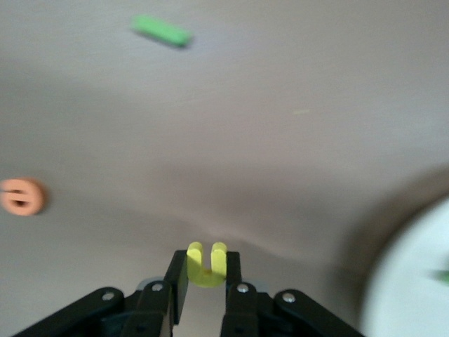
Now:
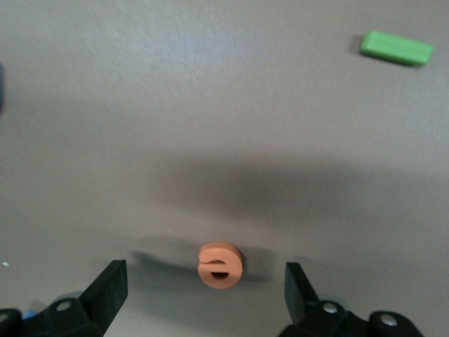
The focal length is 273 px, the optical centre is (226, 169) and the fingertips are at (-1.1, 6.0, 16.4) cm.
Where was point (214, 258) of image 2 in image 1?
[16, 188]
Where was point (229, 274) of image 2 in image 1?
[29, 204]
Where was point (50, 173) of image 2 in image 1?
out of view
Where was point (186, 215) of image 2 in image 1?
out of view
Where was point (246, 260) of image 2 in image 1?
[48, 194]
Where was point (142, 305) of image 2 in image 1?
out of view
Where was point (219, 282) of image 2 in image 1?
[20, 209]
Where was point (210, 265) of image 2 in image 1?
[12, 193]
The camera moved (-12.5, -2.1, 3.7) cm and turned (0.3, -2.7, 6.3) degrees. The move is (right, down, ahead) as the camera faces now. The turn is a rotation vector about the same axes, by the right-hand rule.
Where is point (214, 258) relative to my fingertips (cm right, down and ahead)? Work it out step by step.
Match in image 1: (16, 188)
Lens distortion: small
Corrected for the turn = (16, 188) rotated by (-0.3, 2.7, -6.3) degrees = (39, 210)
Shift in x = 39 - 214 = -175 px
Pixels from centre = 39 - 226 = -187 px
Depth = (focal length * move right - pixels from centre * move ahead) / shift = (273 * (-12.5) - (-187) * 3.7) / (-175) = (-3412.5 - (-691.9)) / (-175) = -2720.6 / (-175) = 15.5 cm
Right of the camera = (x - centre x) * depth / focal length = (214 - 226) * 15.5 / 273 = -0.7 cm
Down from the camera = (y - centre y) * depth / focal length = (258 - 169) * 15.5 / 273 = 5.1 cm
Offset = (right, down, depth) - fingertips = (-0.7, 5.1, 15.5) - (-1.1, 6.0, 16.4) = (0.4, -0.9, -0.9) cm
Between the fingers? yes
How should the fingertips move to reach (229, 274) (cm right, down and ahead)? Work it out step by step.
Match in image 1: (29, 204)
Lens distortion: small
Corrected for the turn = (29, 204) rotated by (-0.3, 2.7, -6.3) degrees = (53, 224)
Shift in x = 53 - 229 = -176 px
Pixels from centre = 53 - 226 = -173 px
Depth = (focal length * move right - pixels from centre * move ahead) / shift = (273 * (-12.5) - (-173) * 3.7) / (-176) = (-3412.5 - (-640.1)) / (-176) = -2772.4 / (-176) = 15.8 cm
Right of the camera = (x - centre x) * depth / focal length = (229 - 226) * 15.8 / 273 = 0.2 cm
Down from the camera = (y - centre y) * depth / focal length = (274 - 169) * 15.8 / 273 = 6.1 cm
Offset = (right, down, depth) - fingertips = (0.2, 6.1, 15.8) - (-1.1, 6.0, 16.4) = (1.3, 0.1, -0.6) cm
Between the fingers? yes
